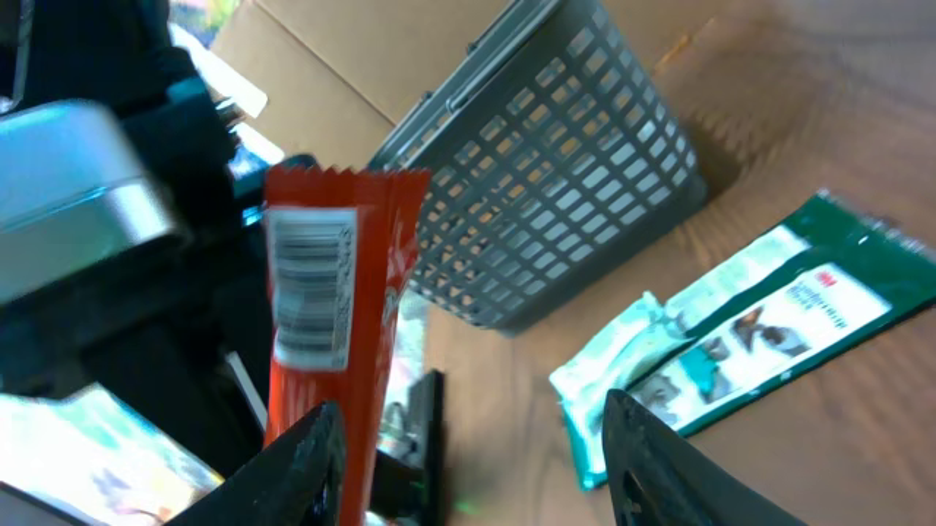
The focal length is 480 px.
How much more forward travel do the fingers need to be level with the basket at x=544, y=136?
roughly 40.1 centimeters
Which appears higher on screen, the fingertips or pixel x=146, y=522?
the fingertips
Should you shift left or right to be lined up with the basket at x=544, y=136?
right
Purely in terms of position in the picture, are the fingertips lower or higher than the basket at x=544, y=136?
lower
